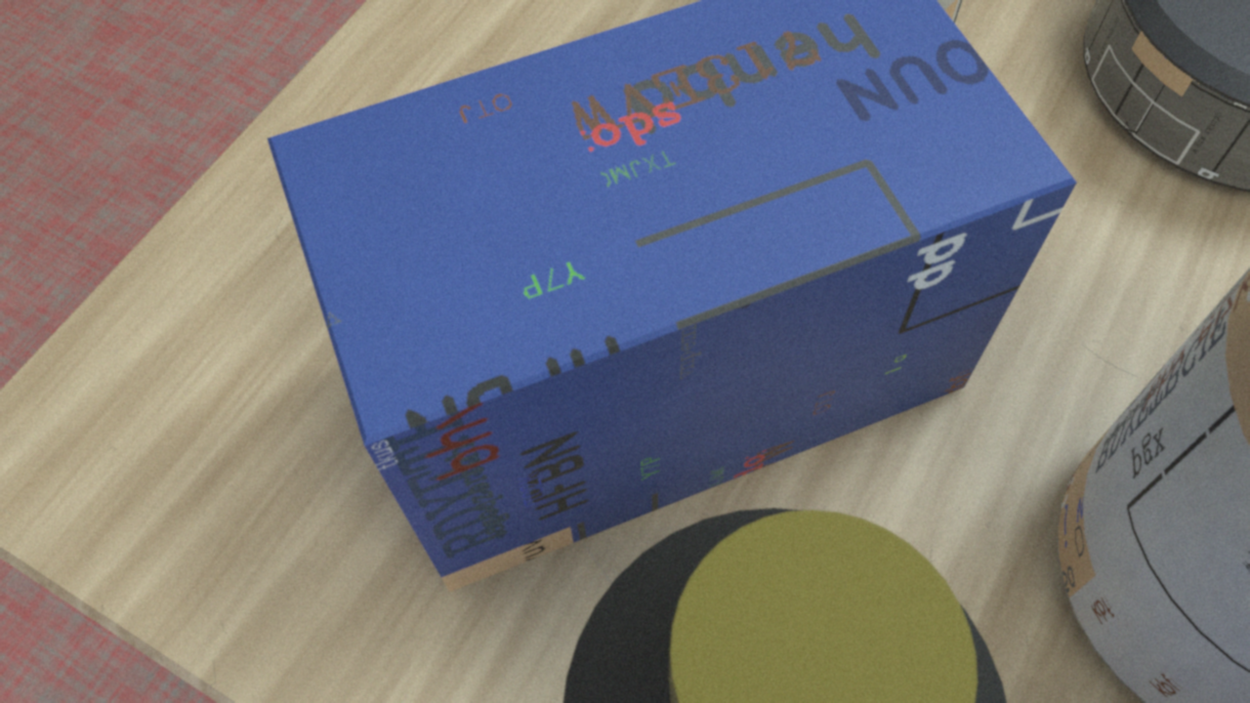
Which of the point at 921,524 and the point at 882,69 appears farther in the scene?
the point at 921,524

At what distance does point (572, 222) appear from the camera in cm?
18.0

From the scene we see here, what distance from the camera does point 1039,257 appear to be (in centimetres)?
26.7

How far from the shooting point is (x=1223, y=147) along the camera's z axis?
0.858 feet

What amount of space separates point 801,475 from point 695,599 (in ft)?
0.442

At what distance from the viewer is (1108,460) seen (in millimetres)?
206

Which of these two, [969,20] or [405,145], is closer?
[405,145]

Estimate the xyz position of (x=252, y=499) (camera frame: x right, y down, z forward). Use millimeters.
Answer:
(-83, 33, 242)

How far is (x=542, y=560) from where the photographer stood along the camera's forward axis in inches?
9.18

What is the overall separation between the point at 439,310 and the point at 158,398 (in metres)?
0.116

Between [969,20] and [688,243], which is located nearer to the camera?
[688,243]

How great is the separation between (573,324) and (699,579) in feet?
0.222

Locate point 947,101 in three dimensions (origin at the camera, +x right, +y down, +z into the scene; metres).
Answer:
(0.057, -0.044, 0.191)

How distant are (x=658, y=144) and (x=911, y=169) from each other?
0.043 meters

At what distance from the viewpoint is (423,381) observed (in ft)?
0.546

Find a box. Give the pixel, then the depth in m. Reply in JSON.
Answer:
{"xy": [662, 259], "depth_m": 0.176}

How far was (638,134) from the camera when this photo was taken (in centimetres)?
18.9

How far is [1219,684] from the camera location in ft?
0.617
